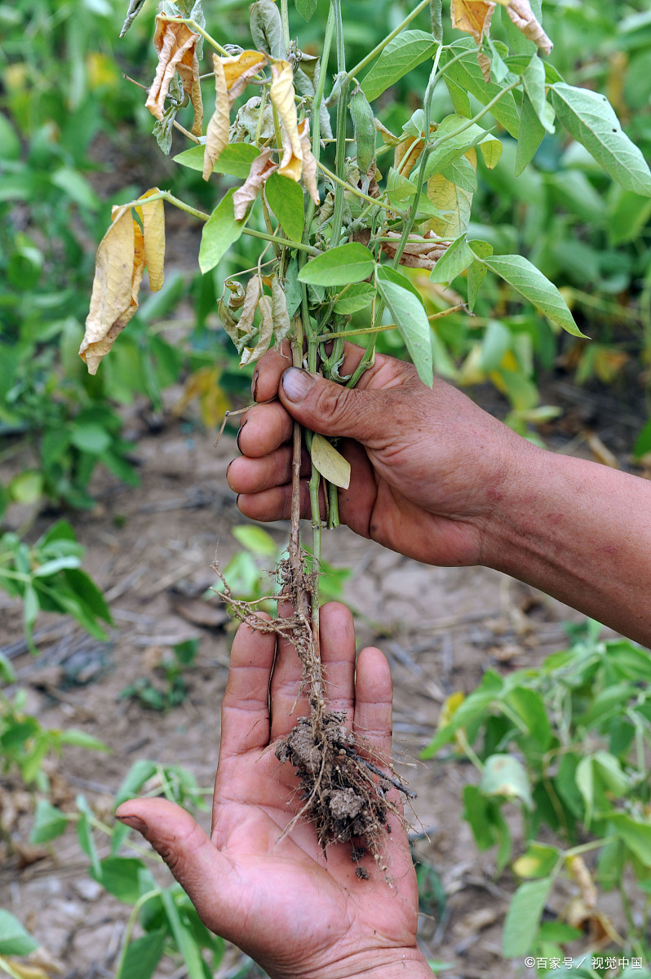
Taking the yellow leaf at (x=112, y=285) as the reference, how far behind it is the plant root at (x=327, y=741) in depth?
(A) 8.5 centimetres
(B) 27.7 centimetres
(C) 15.3 centimetres
=> A
From the camera's point of view, which is nearer: the green leaf at (x=407, y=319) or the point at (x=505, y=526)?
(A) the point at (x=505, y=526)
(B) the green leaf at (x=407, y=319)
=> B
Distance from the green leaf at (x=407, y=319) to the point at (x=617, y=666)?
(A) 17.5 centimetres
(B) 8.7 centimetres
(C) 35.0 centimetres
=> C
What depth does the camera see the point at (x=408, y=415) at?
(A) 28.2 centimetres
(B) 13.4 centimetres
(C) 6.3 centimetres
(D) 59.6 centimetres
=> D
Who is nearer to the camera, the point at (x=617, y=666) or the point at (x=455, y=452)?
(A) the point at (x=617, y=666)
(B) the point at (x=455, y=452)
=> B
What's the 3D distance the yellow leaf at (x=112, y=285) to the plant root at (x=327, y=741)?
(A) 25.1 centimetres
(B) 37.6 centimetres
=> A
